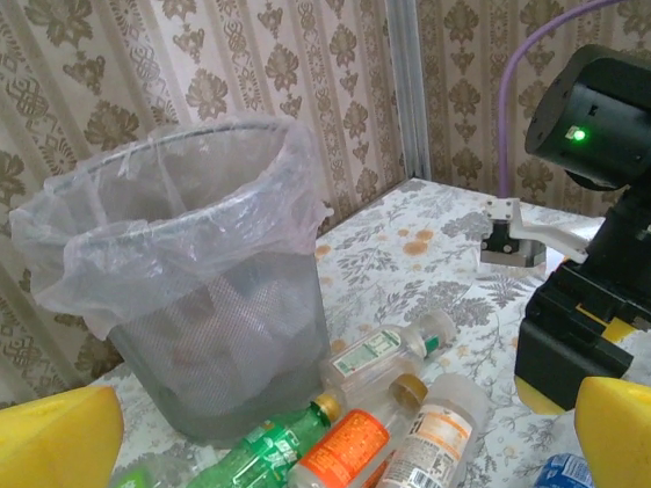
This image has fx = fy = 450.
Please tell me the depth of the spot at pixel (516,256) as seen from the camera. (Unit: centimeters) Approximately 32.9 centimeters.
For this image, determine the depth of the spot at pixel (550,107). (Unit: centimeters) It's roughly 27.0 centimeters from the lens.
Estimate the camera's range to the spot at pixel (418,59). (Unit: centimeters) Roughly 87.4 centimeters.
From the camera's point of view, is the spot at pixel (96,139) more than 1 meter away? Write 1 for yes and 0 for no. 0
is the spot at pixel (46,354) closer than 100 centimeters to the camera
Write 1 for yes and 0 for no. 1
